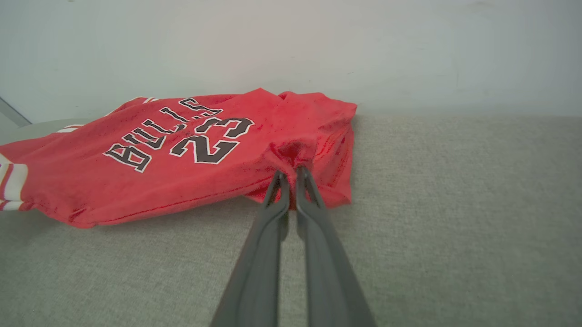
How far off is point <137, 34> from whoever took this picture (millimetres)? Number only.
408
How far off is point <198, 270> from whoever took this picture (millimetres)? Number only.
159
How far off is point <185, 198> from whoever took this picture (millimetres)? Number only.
176
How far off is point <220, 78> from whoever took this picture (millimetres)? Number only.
439
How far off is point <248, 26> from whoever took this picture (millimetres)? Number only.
358
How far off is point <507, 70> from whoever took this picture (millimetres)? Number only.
320
